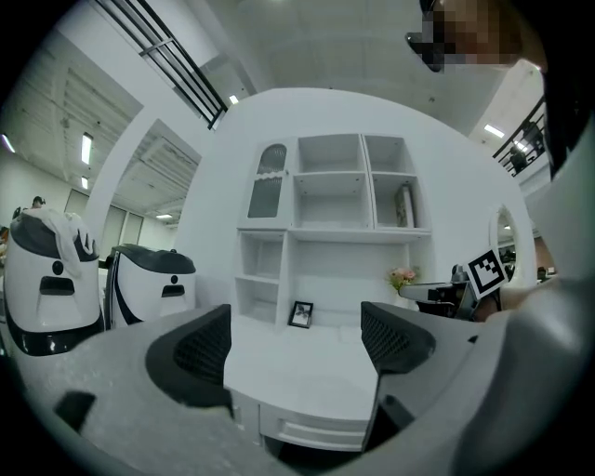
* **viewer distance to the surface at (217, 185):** 127 cm.
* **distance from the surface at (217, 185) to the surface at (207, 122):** 152 cm.
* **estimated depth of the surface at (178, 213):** 404 cm.
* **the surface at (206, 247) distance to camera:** 111 cm.
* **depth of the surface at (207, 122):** 165 cm.
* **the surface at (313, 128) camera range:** 114 cm.
